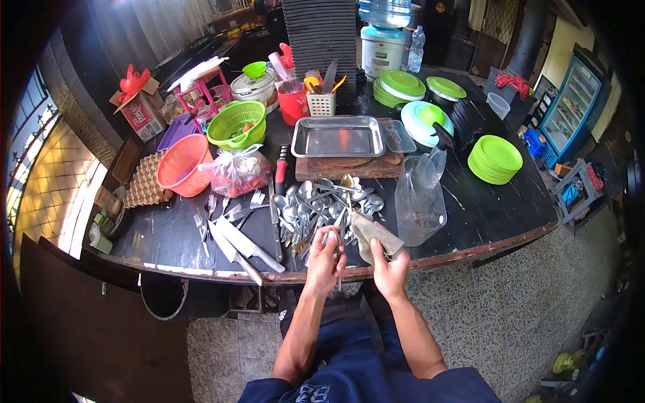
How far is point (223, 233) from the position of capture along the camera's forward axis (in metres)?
0.60

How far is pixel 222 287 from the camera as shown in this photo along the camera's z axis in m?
1.07

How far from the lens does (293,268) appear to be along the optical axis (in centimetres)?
55.0

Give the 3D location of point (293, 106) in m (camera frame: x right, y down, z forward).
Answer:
(-0.120, -0.361, 0.729)

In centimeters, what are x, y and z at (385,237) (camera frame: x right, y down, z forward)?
(11.0, 6.8, 35.9)

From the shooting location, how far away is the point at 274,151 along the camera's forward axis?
2.812 ft

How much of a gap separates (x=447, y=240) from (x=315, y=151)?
0.52 meters

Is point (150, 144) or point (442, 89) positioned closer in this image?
point (442, 89)

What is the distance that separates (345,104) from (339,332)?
35.40 inches

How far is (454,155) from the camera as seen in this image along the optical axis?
2.284ft

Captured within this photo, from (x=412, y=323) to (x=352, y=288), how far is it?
3.356 ft

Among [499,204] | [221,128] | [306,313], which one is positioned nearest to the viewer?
[306,313]

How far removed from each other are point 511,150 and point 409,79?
1.857ft

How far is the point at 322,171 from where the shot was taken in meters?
0.67

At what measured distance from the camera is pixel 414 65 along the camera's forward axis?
0.99m

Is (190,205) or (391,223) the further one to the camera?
(190,205)

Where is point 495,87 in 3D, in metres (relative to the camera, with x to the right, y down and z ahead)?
(2.203, -1.459, 1.653)

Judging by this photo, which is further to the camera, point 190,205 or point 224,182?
point 190,205

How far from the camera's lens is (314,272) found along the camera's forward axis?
0.39 metres

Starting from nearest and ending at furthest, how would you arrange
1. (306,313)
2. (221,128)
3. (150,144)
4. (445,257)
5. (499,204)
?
(306,313) < (445,257) < (499,204) < (221,128) < (150,144)

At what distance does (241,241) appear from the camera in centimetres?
58.5

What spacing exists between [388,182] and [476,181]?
37.8 centimetres

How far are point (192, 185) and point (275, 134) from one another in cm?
48.9
